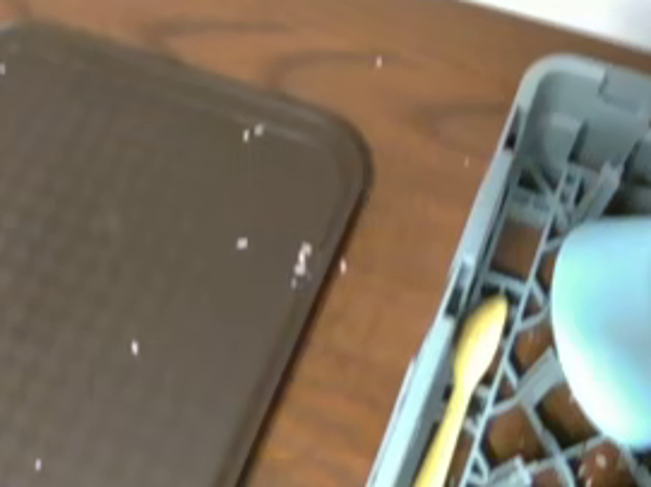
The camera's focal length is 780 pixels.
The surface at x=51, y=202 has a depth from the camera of 50.6 cm.
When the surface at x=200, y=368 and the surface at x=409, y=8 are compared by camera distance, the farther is the surface at x=409, y=8.
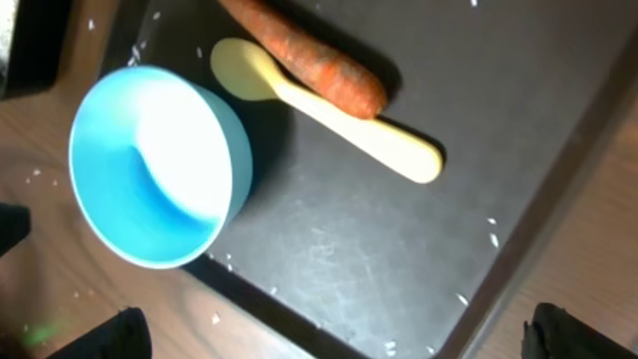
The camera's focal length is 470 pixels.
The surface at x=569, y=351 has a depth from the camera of 7.3 cm.
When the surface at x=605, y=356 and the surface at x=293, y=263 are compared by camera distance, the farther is the surface at x=293, y=263.
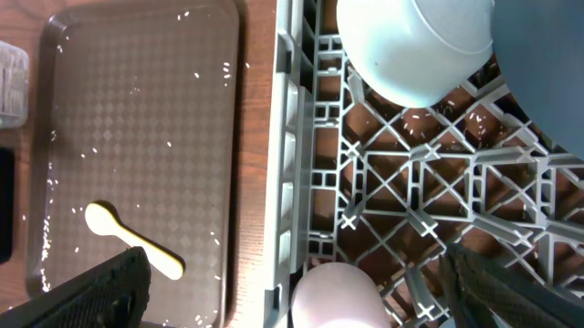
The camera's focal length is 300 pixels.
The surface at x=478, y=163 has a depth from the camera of 24.9 cm.
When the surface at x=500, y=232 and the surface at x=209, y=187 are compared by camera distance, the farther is the surface at x=209, y=187.
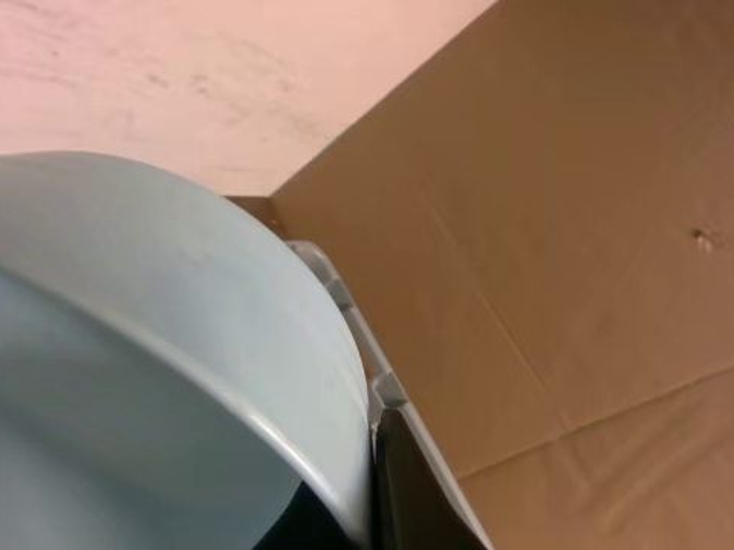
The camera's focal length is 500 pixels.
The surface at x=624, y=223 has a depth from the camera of 47.4 cm.
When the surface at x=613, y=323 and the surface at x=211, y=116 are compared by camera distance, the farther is the surface at x=613, y=323.
